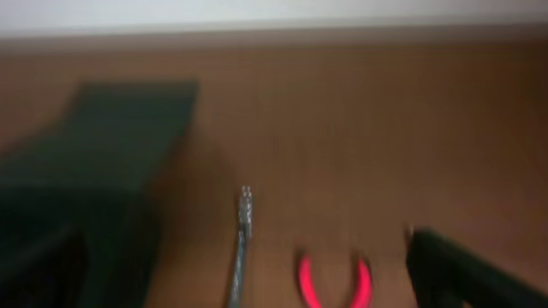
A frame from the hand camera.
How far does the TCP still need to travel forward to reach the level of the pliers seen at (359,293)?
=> 0.132 m
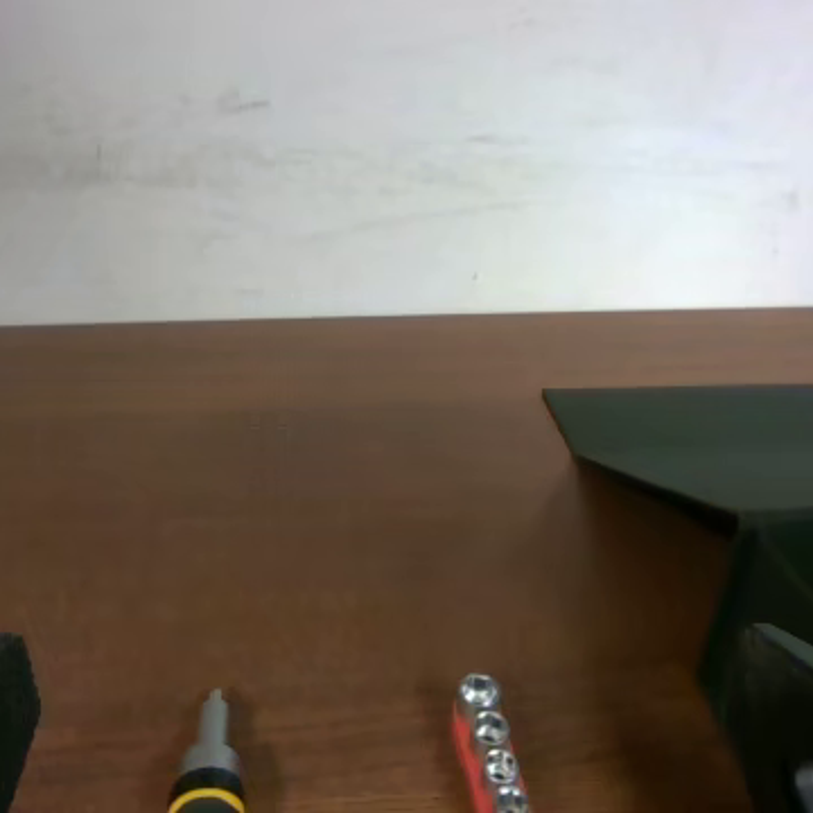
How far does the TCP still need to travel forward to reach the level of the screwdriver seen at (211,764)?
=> 0.097 m
